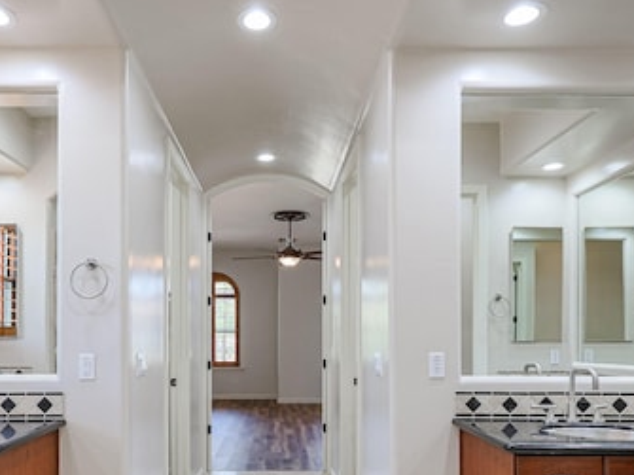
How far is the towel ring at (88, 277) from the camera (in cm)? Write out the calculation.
Opposite edges: (88, 258), (88, 300)
Actual size ≈ 18.7 cm
Size in pixels = 300 - 258 = 42 px
Focal length ≈ 600 px
Distance from the camera = focal length · actual size / size in pixels = 600 · 18.7 / 42 = 267.1 cm
